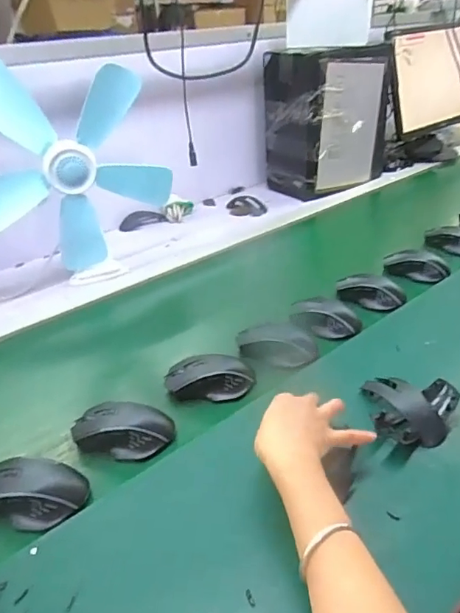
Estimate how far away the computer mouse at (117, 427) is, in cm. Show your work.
Edges: (70, 431), (176, 431)
Physical span ≈ 12.5 cm
Span in the image = 176 - 70 = 106 px
Focal length ≈ 500 px
Depth = focal length * physical span / span in the image = 500 * 12.5 / 106 = 59.0 cm
